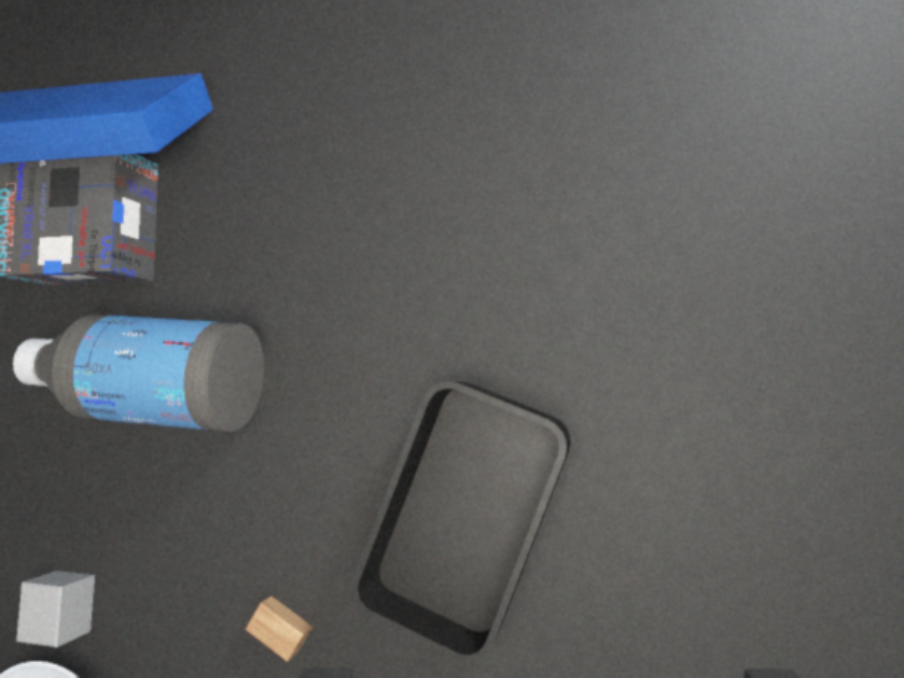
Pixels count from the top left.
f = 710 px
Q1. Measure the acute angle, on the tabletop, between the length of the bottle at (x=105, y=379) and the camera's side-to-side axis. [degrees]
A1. 4°

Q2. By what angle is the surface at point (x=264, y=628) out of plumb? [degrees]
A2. 90°

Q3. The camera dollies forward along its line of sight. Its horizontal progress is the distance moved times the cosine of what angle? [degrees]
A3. 77°

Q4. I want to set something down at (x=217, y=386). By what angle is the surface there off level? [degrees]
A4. 90°

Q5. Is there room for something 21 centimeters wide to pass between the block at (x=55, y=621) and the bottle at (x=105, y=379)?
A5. No

